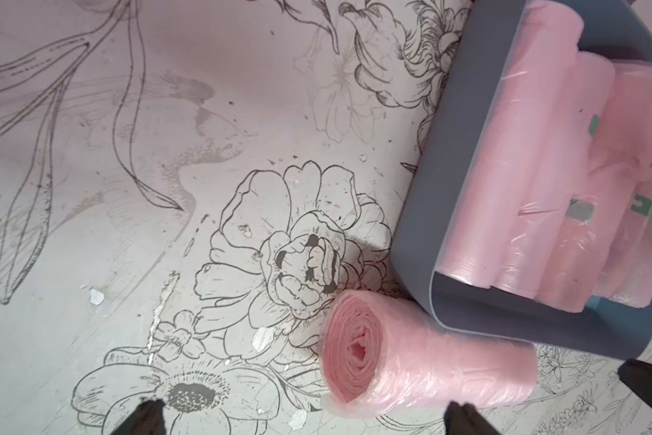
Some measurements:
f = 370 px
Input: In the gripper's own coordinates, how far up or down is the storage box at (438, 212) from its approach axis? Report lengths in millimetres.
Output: 7 up
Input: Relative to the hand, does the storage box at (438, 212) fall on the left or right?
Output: right
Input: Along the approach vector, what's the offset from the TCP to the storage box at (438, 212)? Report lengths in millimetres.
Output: 101
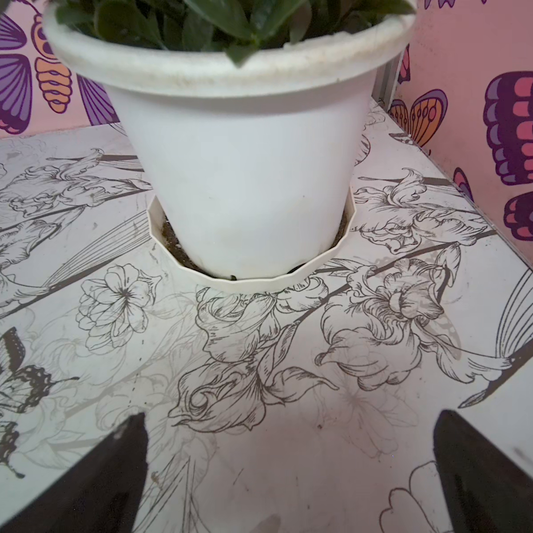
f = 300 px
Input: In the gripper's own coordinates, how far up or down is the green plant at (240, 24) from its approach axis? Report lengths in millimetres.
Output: 109 up
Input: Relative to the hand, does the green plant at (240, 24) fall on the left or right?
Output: left
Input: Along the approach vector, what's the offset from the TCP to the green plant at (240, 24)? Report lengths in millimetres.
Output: 55
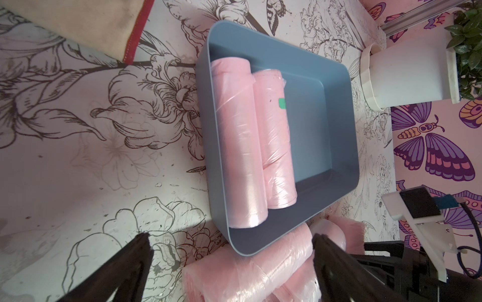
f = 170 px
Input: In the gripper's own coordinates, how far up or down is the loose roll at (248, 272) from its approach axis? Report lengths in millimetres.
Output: 57 down
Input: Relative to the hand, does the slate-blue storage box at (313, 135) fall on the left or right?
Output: right
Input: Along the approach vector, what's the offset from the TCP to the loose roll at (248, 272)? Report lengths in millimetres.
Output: 17
